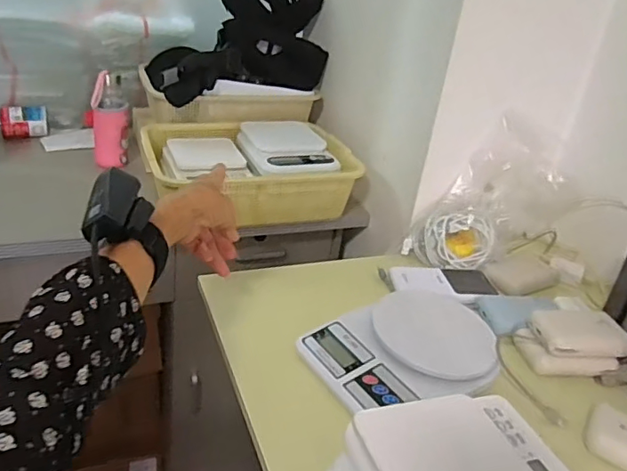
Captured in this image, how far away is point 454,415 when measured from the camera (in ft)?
1.597

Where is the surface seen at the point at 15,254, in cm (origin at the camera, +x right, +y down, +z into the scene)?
(-47.5, 3.0, 80.3)

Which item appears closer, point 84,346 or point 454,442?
point 84,346

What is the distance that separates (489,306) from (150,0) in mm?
973

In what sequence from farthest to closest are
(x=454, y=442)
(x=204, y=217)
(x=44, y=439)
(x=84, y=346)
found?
(x=204, y=217) > (x=454, y=442) > (x=84, y=346) > (x=44, y=439)

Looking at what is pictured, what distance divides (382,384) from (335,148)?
1.598 feet

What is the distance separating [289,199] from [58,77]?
24.68 inches

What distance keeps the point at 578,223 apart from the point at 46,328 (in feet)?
2.634

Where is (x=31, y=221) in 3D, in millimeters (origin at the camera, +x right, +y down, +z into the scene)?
(-556, -28, 992)

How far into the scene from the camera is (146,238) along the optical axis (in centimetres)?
42.8

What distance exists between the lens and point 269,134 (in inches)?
37.13

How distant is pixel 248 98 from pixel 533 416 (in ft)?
2.295

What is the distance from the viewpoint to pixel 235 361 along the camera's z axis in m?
0.617

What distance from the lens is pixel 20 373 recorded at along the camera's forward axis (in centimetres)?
27.2

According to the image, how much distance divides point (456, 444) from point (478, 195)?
0.513 metres

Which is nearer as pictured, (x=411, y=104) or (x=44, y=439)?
(x=44, y=439)

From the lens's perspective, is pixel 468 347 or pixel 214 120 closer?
pixel 468 347

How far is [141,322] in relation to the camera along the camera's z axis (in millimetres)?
389

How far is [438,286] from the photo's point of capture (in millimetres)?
766

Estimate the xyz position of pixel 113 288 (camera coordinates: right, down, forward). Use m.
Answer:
(-0.140, 0.037, 0.361)

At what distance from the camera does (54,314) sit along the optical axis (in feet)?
1.034

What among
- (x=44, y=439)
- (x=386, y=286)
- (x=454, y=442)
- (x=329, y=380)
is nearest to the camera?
(x=44, y=439)

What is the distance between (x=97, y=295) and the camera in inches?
13.53
